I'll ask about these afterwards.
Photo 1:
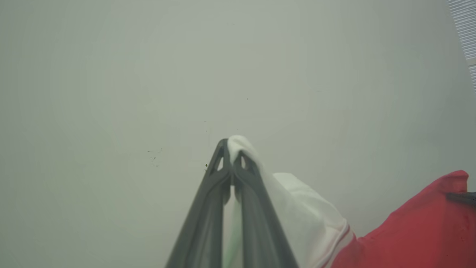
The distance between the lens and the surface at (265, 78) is 484 mm.
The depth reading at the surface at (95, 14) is 411 mm.
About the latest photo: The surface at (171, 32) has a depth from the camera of 443 mm.
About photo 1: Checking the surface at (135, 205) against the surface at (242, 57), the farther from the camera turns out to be the surface at (242, 57).
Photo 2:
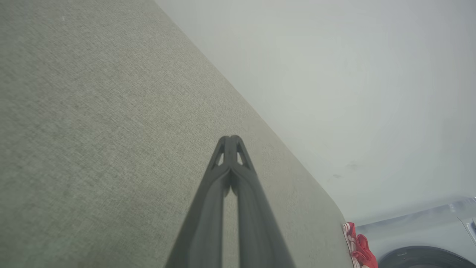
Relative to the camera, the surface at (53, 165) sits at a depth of 122 mm.
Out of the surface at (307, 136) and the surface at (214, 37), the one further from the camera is the surface at (307, 136).
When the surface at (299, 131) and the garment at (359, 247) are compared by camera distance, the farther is the surface at (299, 131).
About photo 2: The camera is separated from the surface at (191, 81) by 289 mm.
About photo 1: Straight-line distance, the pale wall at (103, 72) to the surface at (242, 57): 309 mm.
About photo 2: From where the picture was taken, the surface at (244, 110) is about 381 mm away.
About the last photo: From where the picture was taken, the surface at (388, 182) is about 847 mm away.
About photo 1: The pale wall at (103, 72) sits 407 mm from the camera.
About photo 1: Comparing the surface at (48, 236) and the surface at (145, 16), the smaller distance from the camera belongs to the surface at (48, 236).
